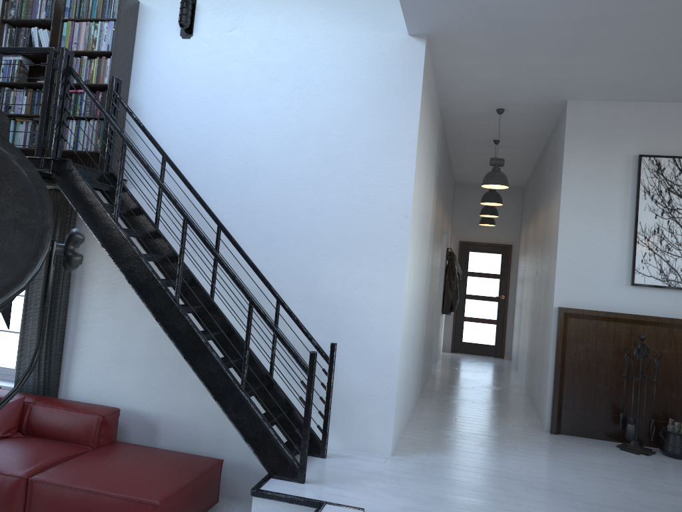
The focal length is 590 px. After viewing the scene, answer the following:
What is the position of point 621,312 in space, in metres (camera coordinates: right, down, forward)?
(2.71, 0.77, 5.71)

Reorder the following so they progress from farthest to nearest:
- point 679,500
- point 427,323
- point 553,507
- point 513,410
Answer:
point 427,323, point 513,410, point 679,500, point 553,507

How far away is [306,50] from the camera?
494 cm

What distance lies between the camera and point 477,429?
18.4ft

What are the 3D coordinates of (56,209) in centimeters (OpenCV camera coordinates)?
(-252, -20, 523)

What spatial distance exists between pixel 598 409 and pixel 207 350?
3.86 metres

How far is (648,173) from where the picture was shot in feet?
18.8

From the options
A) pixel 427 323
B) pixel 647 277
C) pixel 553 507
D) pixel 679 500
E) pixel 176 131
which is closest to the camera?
pixel 553 507

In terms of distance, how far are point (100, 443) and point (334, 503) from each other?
2.24m

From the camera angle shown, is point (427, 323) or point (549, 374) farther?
point (427, 323)

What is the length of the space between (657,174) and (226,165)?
410 centimetres

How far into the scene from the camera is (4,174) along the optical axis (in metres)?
0.87

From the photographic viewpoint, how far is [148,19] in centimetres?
530

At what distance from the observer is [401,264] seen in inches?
182

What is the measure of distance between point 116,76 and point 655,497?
17.4 ft

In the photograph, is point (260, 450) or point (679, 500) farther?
point (679, 500)

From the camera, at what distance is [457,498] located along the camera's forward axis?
148 inches

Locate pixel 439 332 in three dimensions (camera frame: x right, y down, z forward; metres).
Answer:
(1.69, 1.71, 10.10)

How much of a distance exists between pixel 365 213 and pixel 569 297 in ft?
8.14

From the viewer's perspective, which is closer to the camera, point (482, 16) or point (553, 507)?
point (553, 507)

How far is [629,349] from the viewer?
18.5 ft

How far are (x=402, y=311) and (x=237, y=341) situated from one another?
4.26ft

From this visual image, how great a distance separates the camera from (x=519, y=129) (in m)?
7.25
